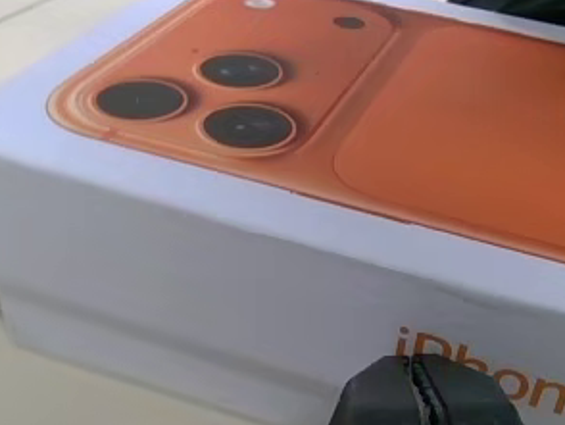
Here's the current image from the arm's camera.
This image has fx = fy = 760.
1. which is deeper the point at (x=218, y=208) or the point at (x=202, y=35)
The point at (x=202, y=35).
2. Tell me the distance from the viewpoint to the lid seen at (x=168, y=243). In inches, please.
4.2 inches.
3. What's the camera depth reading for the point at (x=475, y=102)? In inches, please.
5.1 inches.
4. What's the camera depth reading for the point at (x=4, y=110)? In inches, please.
4.8 inches.
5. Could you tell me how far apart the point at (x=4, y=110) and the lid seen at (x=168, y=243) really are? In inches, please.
1.4 inches.
